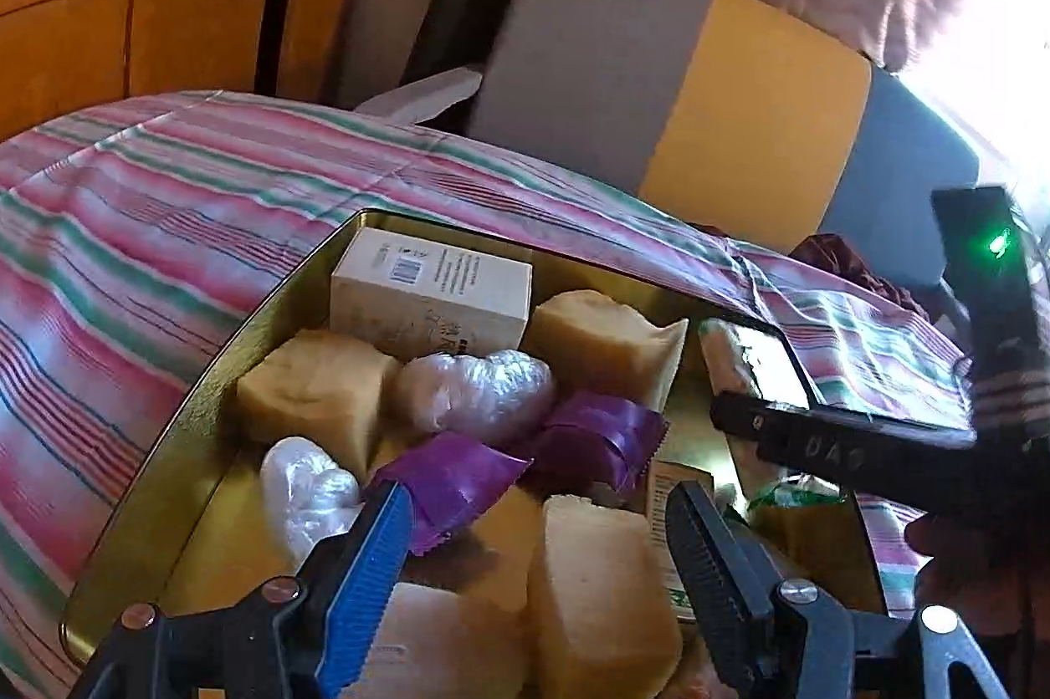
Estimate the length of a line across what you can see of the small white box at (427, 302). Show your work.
Physical size ≈ 9.4 cm
Opposite edges: (331, 280), (525, 325)
Apparent size = √((525 − 331)² + (325 − 280)²) = 199 px
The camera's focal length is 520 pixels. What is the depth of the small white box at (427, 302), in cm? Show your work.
Distance = focal length × physical size / apparent size = 520 × 9.4 / 199 = 24.6 cm
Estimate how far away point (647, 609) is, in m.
0.124
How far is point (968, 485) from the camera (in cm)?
9.2
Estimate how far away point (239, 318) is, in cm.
25.7
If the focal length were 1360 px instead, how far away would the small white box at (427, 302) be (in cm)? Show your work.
Distance = focal length × physical size / apparent size = 1360 × 9.4 / 199 = 64.2 cm
